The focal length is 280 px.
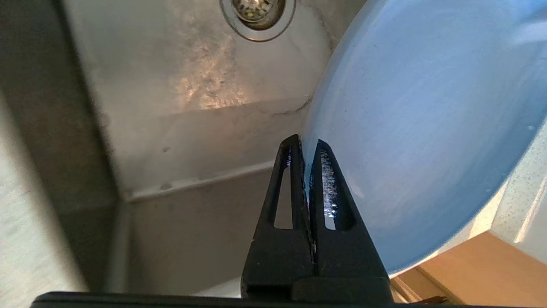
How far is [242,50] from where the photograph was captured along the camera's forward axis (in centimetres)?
40.9

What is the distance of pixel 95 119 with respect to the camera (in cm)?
35.9

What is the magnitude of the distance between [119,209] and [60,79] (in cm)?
17.7

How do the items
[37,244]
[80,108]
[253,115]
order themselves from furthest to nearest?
[253,115]
[80,108]
[37,244]

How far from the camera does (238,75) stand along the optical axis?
0.420 meters

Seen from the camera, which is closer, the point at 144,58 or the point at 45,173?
the point at 45,173

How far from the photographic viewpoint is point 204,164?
1.464 ft

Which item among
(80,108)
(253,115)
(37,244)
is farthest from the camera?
(253,115)

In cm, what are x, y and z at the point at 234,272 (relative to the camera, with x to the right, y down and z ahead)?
(-4.2, 11.7, 28.2)

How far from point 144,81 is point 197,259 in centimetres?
24.0

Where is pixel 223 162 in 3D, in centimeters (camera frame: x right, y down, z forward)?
(-8.6, 0.8, 45.9)

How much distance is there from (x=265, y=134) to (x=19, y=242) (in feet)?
1.153

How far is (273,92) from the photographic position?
46.2 cm

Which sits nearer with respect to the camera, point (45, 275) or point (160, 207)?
point (45, 275)

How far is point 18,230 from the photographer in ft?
0.602

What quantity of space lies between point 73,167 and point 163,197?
0.181m

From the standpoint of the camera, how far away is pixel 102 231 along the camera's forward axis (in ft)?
0.929

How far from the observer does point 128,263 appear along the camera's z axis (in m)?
0.284

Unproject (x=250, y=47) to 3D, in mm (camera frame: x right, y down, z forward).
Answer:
(-37, -164, 412)

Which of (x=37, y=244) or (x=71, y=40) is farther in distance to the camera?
(x=71, y=40)

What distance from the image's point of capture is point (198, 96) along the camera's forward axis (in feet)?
1.336

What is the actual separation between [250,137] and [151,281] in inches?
10.49

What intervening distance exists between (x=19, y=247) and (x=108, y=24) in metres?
0.263
